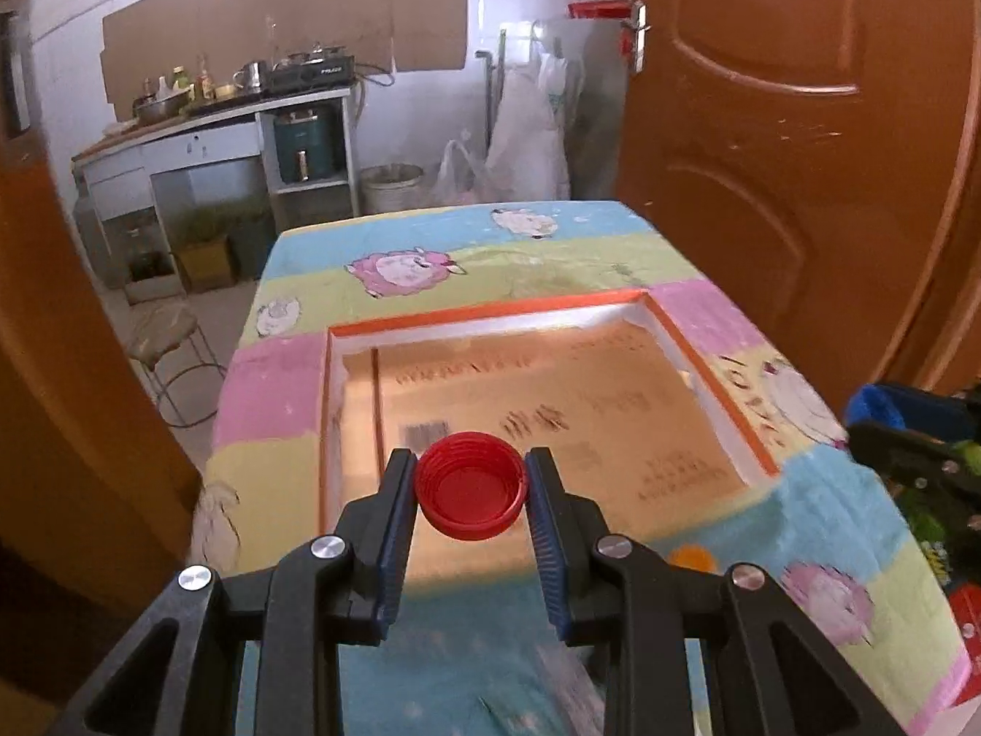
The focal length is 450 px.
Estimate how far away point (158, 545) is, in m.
0.208
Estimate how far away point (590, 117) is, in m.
1.496
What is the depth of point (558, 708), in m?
0.166
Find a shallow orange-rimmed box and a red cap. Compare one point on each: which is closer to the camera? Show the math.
Shallow orange-rimmed box: pixel (485, 312), depth ≈ 39.1 cm
Red cap: pixel (469, 487), depth ≈ 11.8 cm
Depths: 11.8 < 39.1
Closer to the camera: red cap
